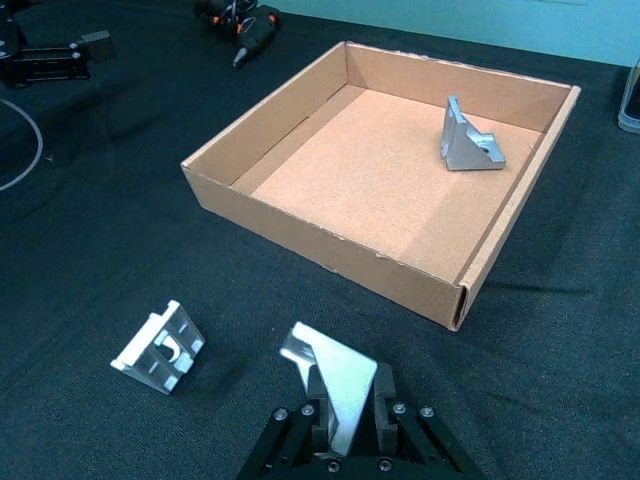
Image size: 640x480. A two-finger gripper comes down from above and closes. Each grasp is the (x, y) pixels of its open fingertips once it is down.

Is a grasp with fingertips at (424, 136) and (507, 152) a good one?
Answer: Yes

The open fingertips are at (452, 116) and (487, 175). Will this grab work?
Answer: Yes

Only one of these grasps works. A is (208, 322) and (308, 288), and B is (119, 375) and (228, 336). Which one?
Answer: B

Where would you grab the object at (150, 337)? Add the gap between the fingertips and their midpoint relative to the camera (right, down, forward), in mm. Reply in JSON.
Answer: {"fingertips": [[117, 424], [227, 304]], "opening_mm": 76, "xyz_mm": [-73, 61, 201]}

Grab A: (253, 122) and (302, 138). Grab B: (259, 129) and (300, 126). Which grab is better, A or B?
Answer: A

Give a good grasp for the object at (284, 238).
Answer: [[480, 190], [564, 212]]

